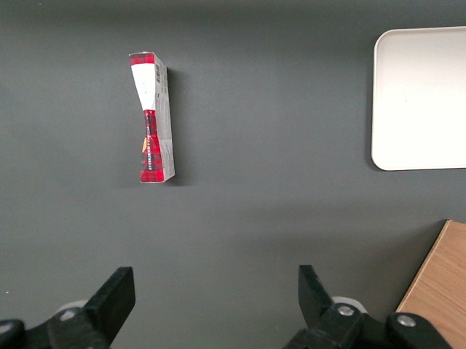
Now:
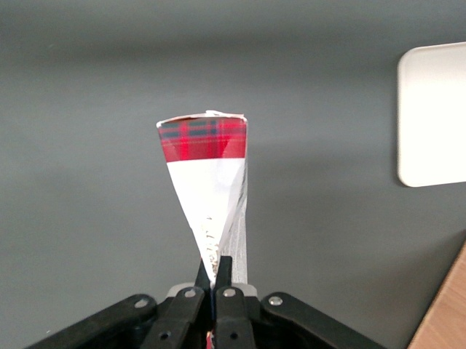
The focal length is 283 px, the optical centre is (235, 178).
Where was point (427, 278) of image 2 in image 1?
[400, 270]
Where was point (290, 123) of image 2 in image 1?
[265, 97]
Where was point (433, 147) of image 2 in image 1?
[408, 131]
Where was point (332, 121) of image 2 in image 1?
[307, 98]
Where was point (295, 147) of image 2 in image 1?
[269, 121]
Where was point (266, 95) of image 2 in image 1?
[242, 67]
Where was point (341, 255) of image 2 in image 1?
[311, 238]
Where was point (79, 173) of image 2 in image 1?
[55, 131]
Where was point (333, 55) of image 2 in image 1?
[311, 33]
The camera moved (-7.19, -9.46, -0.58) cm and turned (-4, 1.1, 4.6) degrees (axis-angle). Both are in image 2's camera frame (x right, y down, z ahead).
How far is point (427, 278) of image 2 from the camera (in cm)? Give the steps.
Match in image 1: (400, 270)
Lens distortion: small
With the camera's turn undone = (400, 270) rotated by (4, -1.1, -4.6) degrees = (396, 235)
Disparity in y = 235 - 278 = -43 px
Pixels from centre = 235 - 178 = 57 px
Depth = (focal length × move down - pixels from centre × move ahead) / disparity = (283 × (-9.46) - 57 × (-0.58)) / (-43) = (-2677.18 - (-33.06)) / (-43) = -2644.12 / (-43) = 61.5 cm
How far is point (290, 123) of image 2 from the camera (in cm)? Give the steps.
Match in image 1: (265, 97)
Lens distortion: small
With the camera's turn undone = (265, 97) rotated by (4, -1.1, -4.6) degrees = (253, 73)
Disparity in y = 73 - 123 = -50 px
Pixels from centre = 73 - 178 = -105 px
Depth = (focal length × move down - pixels from centre × move ahead) / disparity = (283 × (-9.46) - (-105) × (-0.58)) / (-50) = (-2677.18 - 60.9) / (-50) = -2738.08 / (-50) = 54.8 cm
